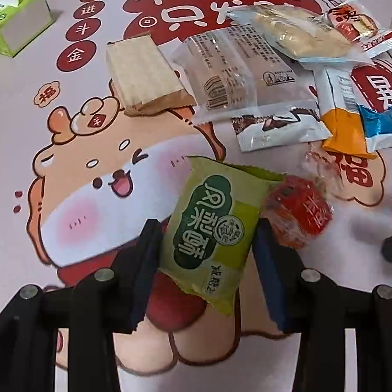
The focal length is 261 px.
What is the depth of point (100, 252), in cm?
17.2
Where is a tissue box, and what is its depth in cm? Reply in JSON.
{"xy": [9, 22], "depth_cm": 25.6}
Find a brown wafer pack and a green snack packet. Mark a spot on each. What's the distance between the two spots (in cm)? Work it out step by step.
Brown wafer pack: pixel (145, 77), depth ~ 23.8 cm
Green snack packet: pixel (213, 237), depth ~ 11.0 cm
Gap in the image plane ~ 12.9 cm
Depth gap = 23.8 - 11.0 = 12.8 cm
Total distance = sqrt(gap in the image plane**2 + depth gap**2) = sqrt(12.9**2 + 12.8**2) = 18.2 cm
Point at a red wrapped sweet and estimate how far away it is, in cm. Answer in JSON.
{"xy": [297, 212], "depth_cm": 15.5}
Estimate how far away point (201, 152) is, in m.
0.21
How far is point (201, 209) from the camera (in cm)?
11.5
